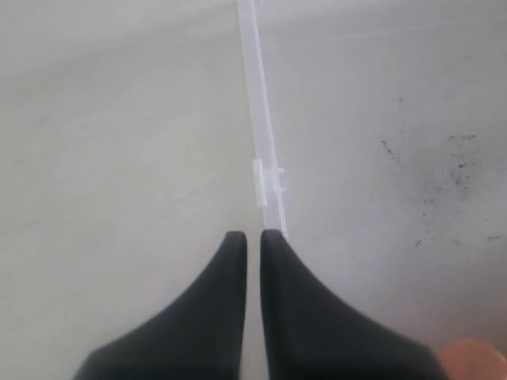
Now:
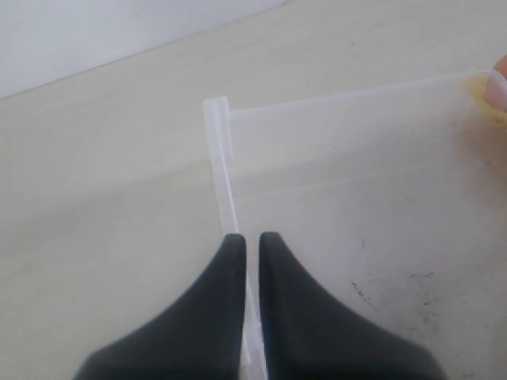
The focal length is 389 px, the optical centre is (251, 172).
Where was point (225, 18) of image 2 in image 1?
out of view
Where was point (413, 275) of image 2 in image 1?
[451, 137]
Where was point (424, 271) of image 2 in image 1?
[464, 134]
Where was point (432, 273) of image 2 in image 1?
[474, 136]
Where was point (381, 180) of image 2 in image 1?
[432, 34]
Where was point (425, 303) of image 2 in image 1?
[460, 165]
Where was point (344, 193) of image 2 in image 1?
[386, 47]
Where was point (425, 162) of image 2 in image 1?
[486, 15]
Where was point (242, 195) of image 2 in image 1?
[271, 45]
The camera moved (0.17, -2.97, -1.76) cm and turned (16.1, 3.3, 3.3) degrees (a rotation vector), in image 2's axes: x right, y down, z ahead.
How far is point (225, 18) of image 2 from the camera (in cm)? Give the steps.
In image 1: out of view, so can't triangulate
Estimated depth ≈ 46.8 cm
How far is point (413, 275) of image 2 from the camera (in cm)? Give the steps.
In image 1: (451, 137)
Lens distortion: small
With the camera's turn undone = (451, 137) rotated by (-16.1, -3.3, -3.3) degrees = (426, 236)
Parallax in y = 236 - 275 = -39 px
Pixels from centre = 236 - 172 = 64 px
Depth = (focal length × move down - pixels from centre × move ahead) / parallax = (389 × (-2.97) - 64 × (-1.76)) / (-39) = (-1155.33 - (-112.64)) / (-39) = -1042.69 / (-39) = 26.7 cm
